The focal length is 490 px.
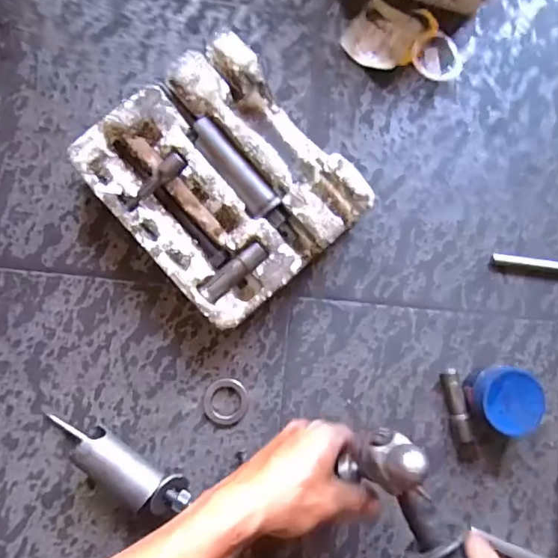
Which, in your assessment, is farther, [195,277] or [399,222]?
[399,222]

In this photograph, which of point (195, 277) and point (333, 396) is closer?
point (195, 277)

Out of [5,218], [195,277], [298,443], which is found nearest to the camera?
[298,443]

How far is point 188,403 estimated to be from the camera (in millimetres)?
474

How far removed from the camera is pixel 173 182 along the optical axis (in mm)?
465

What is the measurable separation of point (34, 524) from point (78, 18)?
0.49 metres

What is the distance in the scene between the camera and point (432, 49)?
1.683ft

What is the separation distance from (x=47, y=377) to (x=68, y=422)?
4.7 cm

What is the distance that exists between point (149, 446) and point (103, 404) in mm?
58

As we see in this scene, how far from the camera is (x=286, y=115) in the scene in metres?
0.49

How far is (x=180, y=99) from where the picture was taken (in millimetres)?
454

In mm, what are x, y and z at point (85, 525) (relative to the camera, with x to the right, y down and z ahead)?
(-178, 227, 459)

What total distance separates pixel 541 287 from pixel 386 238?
0.17 m

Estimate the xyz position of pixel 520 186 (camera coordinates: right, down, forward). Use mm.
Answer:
(256, -98, 511)

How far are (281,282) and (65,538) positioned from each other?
1.004 feet

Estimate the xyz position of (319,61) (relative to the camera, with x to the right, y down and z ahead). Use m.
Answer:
(0.042, -0.228, 0.513)

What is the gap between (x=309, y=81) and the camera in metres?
0.51

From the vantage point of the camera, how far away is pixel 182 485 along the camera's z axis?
45.6 centimetres

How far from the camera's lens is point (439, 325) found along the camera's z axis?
1.621ft

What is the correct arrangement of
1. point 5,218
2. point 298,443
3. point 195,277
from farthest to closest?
point 5,218 → point 195,277 → point 298,443

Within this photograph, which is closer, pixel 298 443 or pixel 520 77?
pixel 298 443

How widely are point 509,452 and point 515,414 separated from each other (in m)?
0.07

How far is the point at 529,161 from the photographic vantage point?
0.52 m
